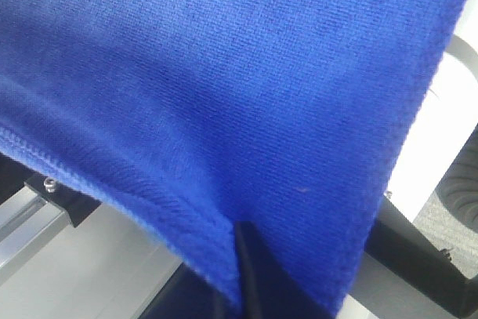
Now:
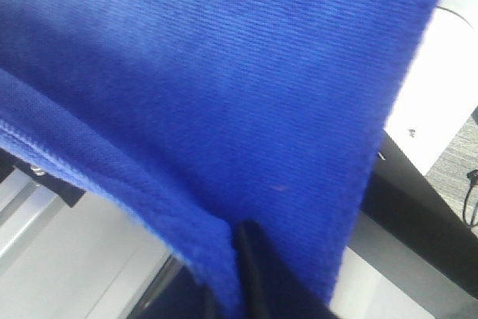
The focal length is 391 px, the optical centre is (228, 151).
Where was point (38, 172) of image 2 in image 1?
[49, 189]
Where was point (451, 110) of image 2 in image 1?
[424, 172]
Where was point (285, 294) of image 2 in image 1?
on the gripper
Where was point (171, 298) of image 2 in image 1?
on the gripper
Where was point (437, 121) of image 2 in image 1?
[412, 183]
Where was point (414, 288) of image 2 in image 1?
out of view
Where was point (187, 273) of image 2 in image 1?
on the gripper
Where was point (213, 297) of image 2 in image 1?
on the gripper
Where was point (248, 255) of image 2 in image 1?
on the gripper
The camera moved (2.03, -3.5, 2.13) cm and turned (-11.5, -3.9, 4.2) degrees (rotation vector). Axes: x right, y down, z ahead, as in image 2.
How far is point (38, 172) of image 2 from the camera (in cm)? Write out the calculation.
In image 1: (49, 189)
Lens distortion: small
Without the rotation = (49, 189) rotated by (11.5, 3.9, -4.2) degrees = (81, 122)
Parallax in y = 122 - 172 = -50 px
Pixels from centre = 122 - 151 = -29 px
Depth = (focal length * move down - pixels from centre * move ahead) / parallax = (391 * (-3.5) - (-29) * 2.13) / (-50) = (-1368.5 - (-61.77)) / (-50) = -1306.73 / (-50) = 26.1 cm
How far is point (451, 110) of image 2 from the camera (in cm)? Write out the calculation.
In image 1: (424, 172)
Lens distortion: small
Without the rotation = (424, 172) rotated by (11.5, 3.9, -4.2) degrees = (460, 76)
Parallax in y = 76 - 110 = -34 px
Pixels from centre = 76 - 151 = -75 px
Depth = (focal length * move down - pixels from centre * move ahead) / parallax = (391 * (-3.5) - (-75) * 2.13) / (-34) = (-1368.5 - (-159.75)) / (-34) = -1208.75 / (-34) = 35.6 cm
